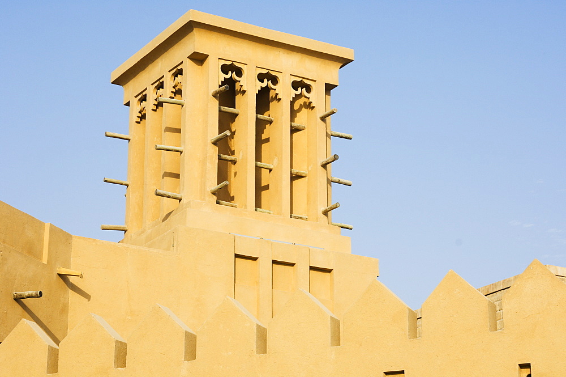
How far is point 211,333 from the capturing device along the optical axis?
17484mm

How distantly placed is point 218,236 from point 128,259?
249 cm

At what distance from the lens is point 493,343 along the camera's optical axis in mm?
14477

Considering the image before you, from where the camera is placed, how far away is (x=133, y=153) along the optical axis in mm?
33156

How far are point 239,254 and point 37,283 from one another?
6.20m

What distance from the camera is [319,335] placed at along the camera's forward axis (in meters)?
16.5

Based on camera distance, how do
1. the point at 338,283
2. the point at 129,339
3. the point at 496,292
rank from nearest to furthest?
the point at 129,339 → the point at 496,292 → the point at 338,283

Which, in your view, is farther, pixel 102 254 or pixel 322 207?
pixel 322 207

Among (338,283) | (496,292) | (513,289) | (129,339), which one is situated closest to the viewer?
(513,289)

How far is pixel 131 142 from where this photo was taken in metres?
33.3

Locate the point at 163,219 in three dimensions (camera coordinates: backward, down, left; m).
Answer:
(-29.73, 0.48, 1.85)

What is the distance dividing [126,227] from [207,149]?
3457 millimetres

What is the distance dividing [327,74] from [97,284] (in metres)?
9.26

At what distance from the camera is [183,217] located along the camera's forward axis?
2822cm

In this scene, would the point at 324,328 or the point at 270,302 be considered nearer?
the point at 324,328

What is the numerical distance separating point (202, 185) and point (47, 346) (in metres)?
10.7

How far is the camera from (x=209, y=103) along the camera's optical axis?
98.2 ft

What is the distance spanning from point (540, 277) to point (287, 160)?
660 inches

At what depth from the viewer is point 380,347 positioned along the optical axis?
15914mm

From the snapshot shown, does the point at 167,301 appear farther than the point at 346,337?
Yes

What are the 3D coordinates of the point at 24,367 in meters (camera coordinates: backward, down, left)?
(-18.91, 1.77, 2.56)

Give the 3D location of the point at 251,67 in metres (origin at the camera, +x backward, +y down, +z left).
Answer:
(-30.86, -1.95, 0.51)

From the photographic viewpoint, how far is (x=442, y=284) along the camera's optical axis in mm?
15406
